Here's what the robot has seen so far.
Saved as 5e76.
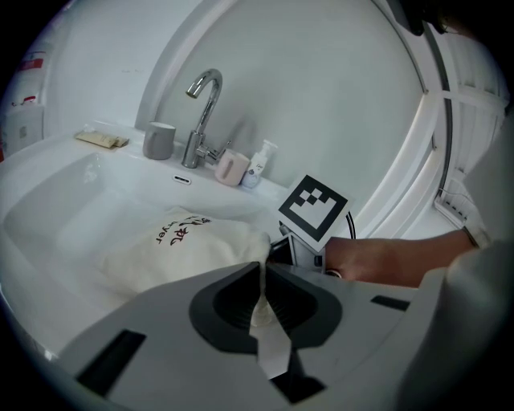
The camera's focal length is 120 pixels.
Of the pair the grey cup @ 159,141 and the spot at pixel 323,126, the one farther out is the spot at pixel 323,126.
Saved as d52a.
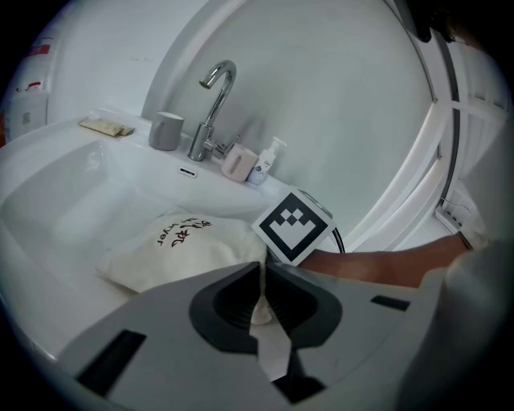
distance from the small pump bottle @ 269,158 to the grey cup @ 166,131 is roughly 11.8 inches
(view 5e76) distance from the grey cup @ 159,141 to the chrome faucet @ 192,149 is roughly 3.7 inches
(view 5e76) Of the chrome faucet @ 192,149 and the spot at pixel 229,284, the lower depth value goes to the spot at pixel 229,284.
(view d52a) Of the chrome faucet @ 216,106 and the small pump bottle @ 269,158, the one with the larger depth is the small pump bottle.
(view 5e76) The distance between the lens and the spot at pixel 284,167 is 24.3 inches.
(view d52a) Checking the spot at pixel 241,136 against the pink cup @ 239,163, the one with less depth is the pink cup @ 239,163.
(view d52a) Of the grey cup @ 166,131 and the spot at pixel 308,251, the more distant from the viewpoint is the grey cup @ 166,131.
